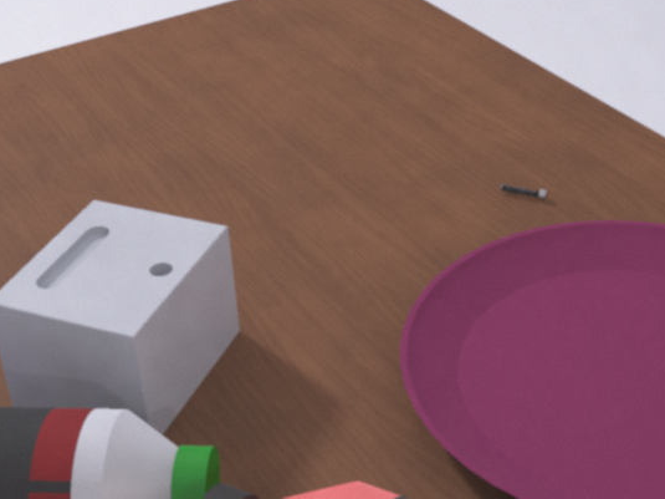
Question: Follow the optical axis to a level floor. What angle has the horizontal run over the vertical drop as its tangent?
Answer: about 55°

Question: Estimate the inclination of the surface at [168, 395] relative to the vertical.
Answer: about 0°

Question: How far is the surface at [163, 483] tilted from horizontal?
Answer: about 51°

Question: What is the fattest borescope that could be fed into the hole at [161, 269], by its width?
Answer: about 1cm

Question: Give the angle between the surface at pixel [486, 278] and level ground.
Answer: about 28°

